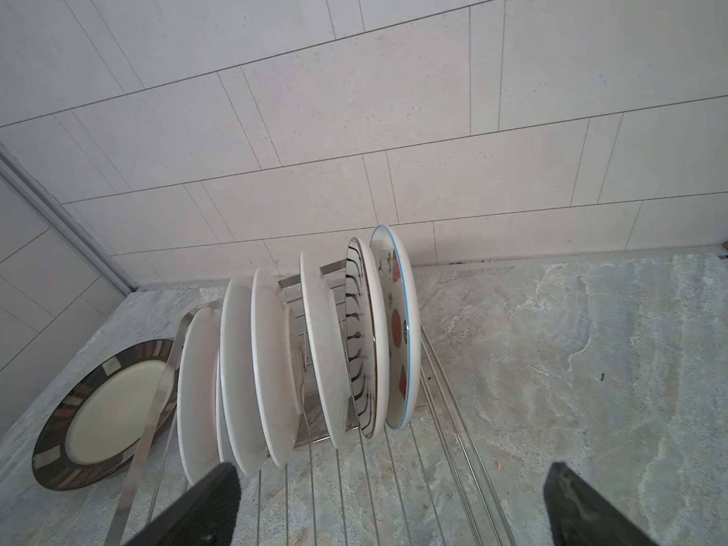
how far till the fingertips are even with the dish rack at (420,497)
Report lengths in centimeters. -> 15.0 cm
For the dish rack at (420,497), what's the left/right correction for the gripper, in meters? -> right 0.042 m
